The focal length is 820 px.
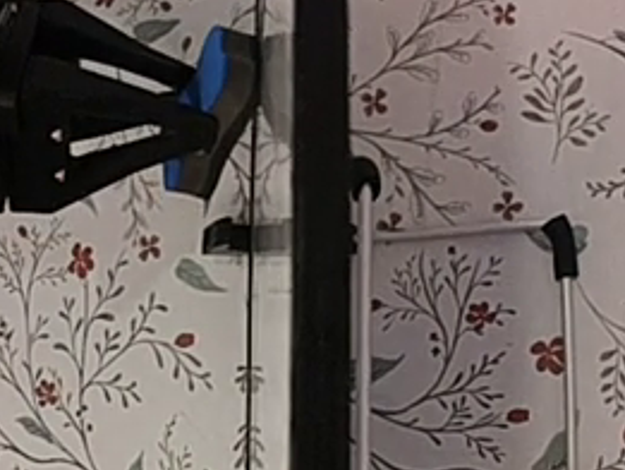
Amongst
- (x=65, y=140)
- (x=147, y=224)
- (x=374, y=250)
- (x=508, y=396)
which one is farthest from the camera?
(x=147, y=224)

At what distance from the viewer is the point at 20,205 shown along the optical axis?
1.032ft

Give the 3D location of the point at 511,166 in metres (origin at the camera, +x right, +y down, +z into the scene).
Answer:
(0.089, -0.030, 0.358)

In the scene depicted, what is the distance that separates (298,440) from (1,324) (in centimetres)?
42.2

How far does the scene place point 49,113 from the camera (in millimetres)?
292

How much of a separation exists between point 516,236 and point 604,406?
8.4 centimetres

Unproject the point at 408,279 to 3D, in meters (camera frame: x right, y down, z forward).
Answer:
(0.043, 0.020, 0.367)

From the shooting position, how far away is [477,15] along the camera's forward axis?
1.234 ft

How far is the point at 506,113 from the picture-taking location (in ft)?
1.188

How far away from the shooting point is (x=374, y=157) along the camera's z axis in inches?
15.13

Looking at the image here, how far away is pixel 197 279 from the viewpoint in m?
0.410

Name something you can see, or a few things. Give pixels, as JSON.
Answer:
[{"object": "wire stand", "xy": [559, 401]}]

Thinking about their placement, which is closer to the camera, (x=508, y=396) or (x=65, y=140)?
(x=65, y=140)

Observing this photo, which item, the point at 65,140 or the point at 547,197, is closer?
the point at 65,140

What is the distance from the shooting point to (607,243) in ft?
1.098

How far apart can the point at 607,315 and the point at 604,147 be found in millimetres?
73

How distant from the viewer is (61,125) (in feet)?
0.976

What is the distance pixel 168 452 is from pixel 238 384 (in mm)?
53
